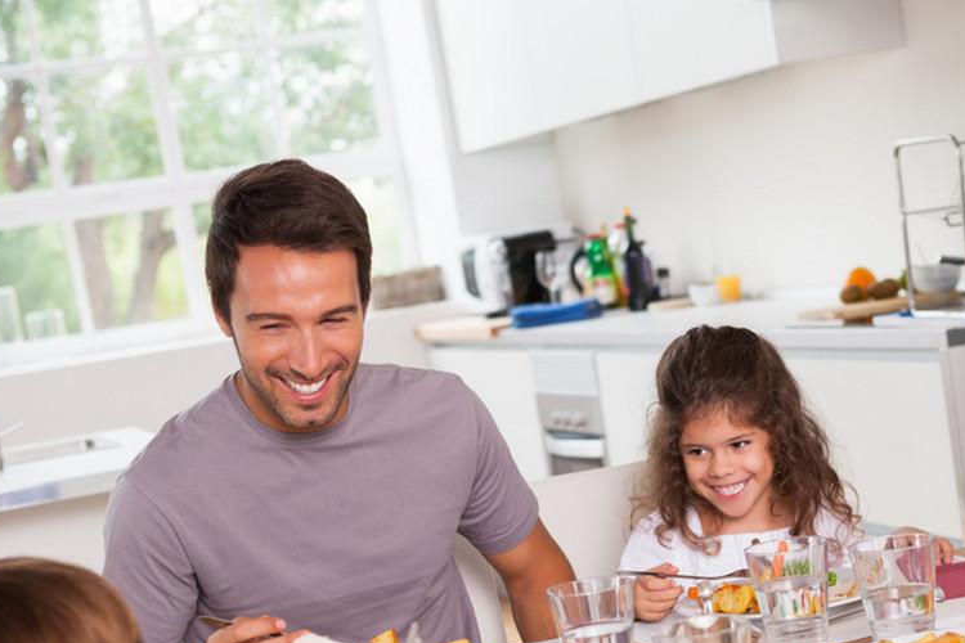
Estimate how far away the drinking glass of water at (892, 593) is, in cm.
142.9
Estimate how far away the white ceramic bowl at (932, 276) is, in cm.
329.5
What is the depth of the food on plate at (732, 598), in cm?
164.3
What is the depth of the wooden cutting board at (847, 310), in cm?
354.9
